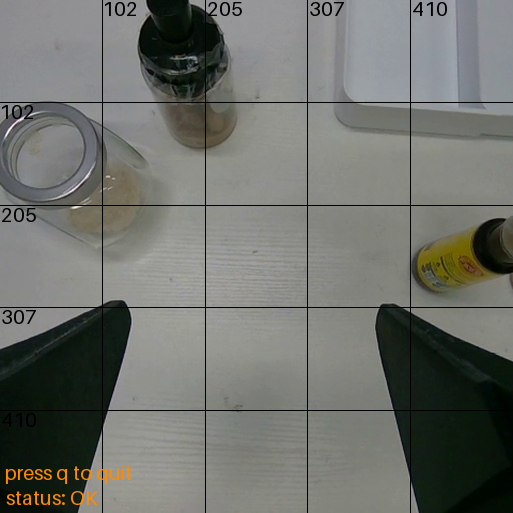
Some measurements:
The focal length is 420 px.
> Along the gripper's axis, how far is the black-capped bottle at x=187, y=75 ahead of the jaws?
Estimated 182 mm.
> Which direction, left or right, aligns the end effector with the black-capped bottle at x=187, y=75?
Easy: left.
